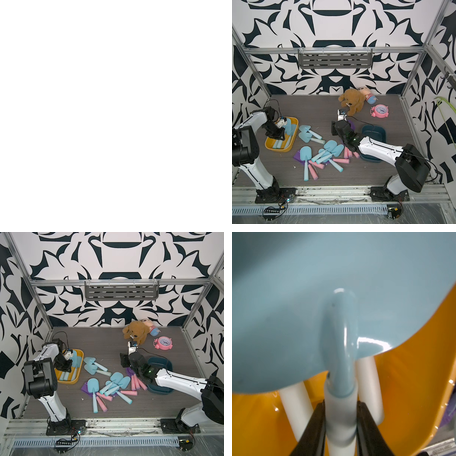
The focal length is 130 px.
Relative to where the gripper currently aims, the yellow box at (428,367) lies 6 cm right and 3 cm up.
The estimated depth of the yellow box at (428,367) from the camera is 9 cm.
